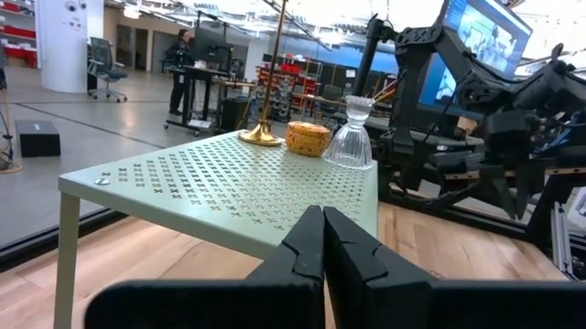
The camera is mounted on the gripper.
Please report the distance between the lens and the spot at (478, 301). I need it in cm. 3.6 cm.
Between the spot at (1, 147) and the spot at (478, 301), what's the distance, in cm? 354.4 cm.
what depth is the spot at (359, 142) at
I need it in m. 0.394 m.
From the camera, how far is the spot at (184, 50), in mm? 3734 mm.
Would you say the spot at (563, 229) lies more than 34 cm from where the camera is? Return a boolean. True
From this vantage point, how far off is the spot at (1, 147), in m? 2.508 m.
